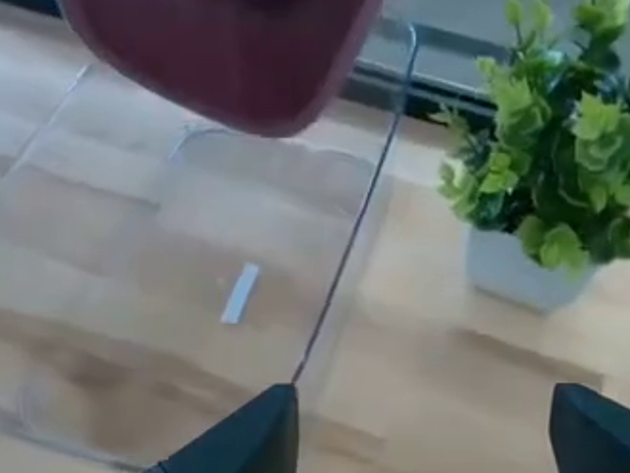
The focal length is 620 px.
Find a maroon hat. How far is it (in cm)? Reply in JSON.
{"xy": [236, 39], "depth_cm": 30.3}
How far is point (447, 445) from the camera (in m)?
0.32
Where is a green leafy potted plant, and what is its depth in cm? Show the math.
Location: (560, 179)
Endpoints: (571, 26), (580, 290)
Size in pixels = sqrt((580 - 571)**2 + (290 - 26)**2) = 264 px
Physical size ~ 12.5 cm
Distance from the camera = focal length * physical size / size in pixels = 620 * 12.5 / 264 = 29.4 cm
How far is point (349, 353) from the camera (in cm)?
34.3
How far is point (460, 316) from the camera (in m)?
0.35
